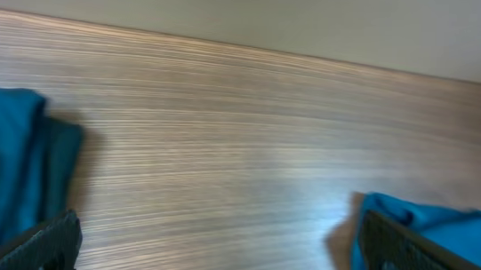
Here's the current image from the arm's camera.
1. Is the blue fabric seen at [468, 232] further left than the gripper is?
no
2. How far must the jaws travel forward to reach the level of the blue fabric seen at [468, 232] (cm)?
approx. 18.4 centimetres
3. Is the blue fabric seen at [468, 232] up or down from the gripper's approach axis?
down
